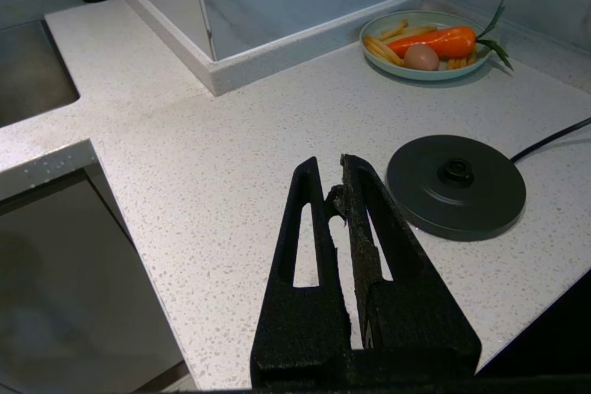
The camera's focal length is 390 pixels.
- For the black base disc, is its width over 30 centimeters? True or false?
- False.
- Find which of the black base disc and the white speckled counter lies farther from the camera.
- The white speckled counter.
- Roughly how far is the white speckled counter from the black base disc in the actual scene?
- 27.5 centimeters.
